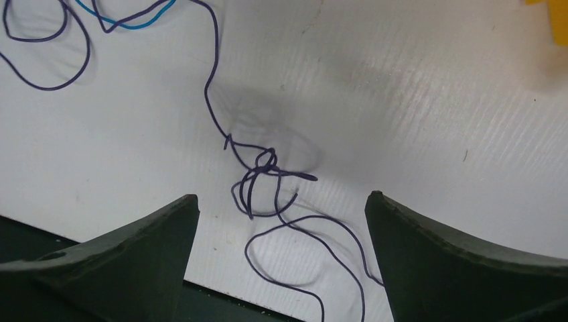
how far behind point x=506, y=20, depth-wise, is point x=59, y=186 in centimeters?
8.3 cm.
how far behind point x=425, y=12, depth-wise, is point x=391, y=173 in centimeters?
3.2 cm.
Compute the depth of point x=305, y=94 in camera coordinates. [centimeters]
17.3 cm.
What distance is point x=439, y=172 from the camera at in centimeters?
17.6 cm.
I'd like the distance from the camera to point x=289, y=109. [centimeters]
17.8 cm.
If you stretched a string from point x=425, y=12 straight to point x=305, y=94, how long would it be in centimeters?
7.6 cm.
